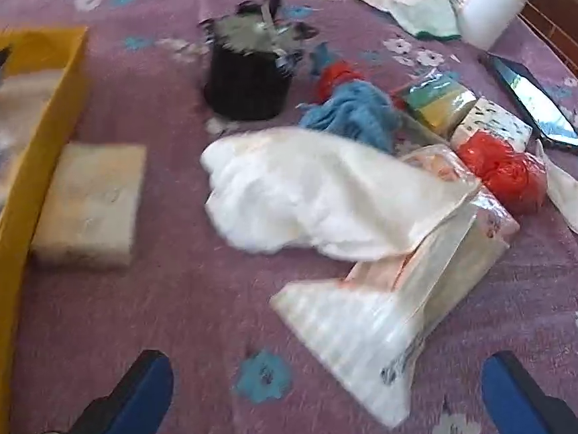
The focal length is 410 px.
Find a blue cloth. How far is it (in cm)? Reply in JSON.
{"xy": [358, 110], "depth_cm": 22.6}
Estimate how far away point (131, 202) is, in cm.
17.0
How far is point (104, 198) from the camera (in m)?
0.166
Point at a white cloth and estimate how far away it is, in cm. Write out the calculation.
Location: (283, 186)
Edge pixels: (210, 184), (462, 204)
Size in pixels = √((462 - 210)² + (204 - 184)²) = 253 px
Physical size ≈ 11.5 cm
Depth = focal length × physical size / size in pixels = 410 × 11.5 / 253 = 18.6 cm
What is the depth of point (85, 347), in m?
0.143
